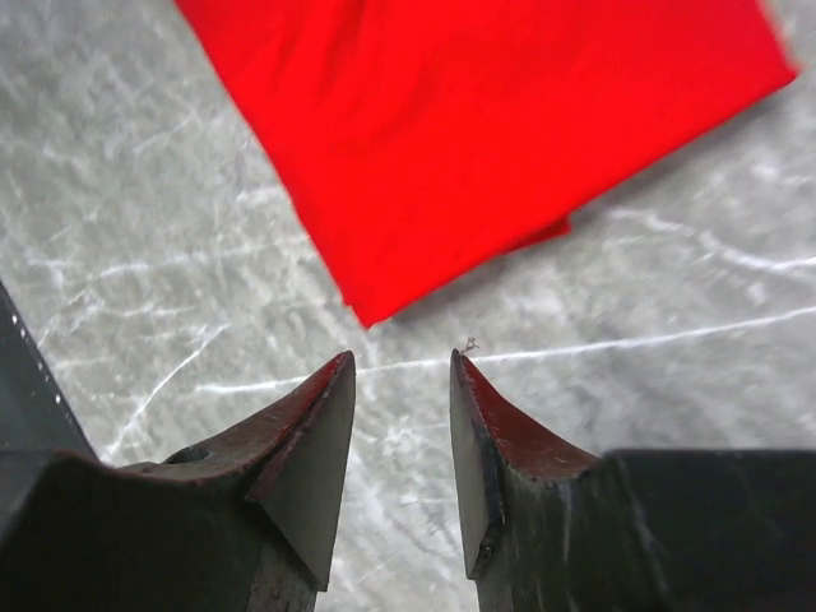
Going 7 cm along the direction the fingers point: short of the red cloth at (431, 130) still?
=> yep
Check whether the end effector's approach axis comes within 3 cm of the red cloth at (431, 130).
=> yep
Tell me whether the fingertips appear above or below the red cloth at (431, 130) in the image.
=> below
